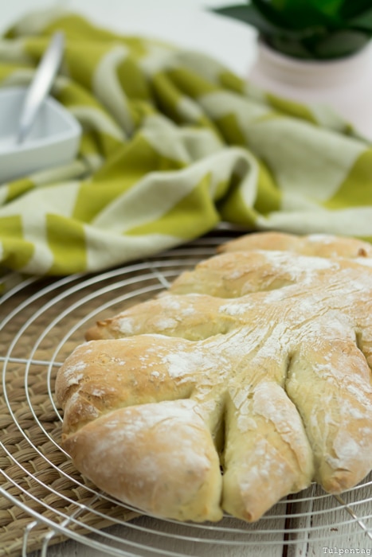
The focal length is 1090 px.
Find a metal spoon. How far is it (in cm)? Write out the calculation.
Pixel: (41, 84)
Edge pixels: (17, 142), (61, 33)
Size in pixels = √((61 - 17)² + (142 - 33)²) = 118 px
Physical size ≈ 9.5 cm
Depth = focal length · physical size / size in pixels = 1090 · 9.5 / 118 = 87.8 cm
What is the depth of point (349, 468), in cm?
58.8
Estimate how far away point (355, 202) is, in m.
0.825
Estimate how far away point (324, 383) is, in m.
0.611
